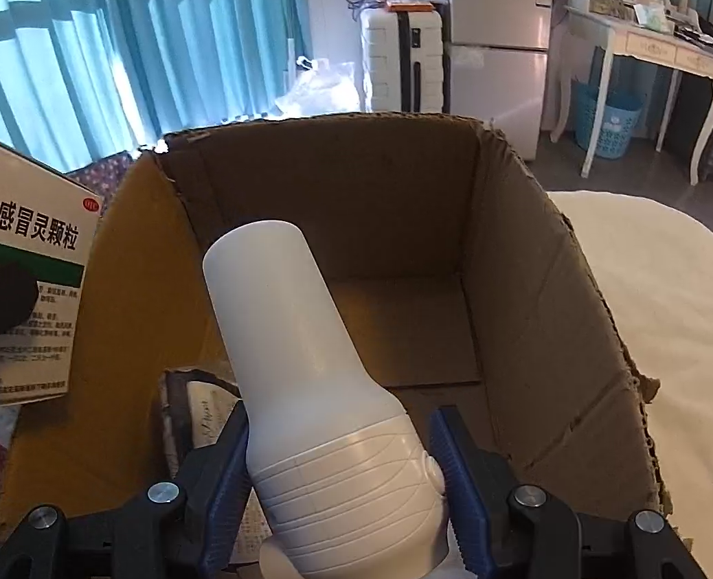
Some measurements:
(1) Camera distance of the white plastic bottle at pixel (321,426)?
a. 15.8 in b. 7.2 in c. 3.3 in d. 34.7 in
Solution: c
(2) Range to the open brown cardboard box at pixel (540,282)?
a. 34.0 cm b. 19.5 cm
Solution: b
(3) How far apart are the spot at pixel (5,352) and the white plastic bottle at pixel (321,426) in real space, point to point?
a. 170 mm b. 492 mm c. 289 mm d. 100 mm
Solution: d
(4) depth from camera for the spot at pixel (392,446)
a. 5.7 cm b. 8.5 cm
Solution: b
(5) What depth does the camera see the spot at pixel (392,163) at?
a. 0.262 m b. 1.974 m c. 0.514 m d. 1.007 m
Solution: a
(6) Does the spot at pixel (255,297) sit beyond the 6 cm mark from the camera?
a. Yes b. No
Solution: a
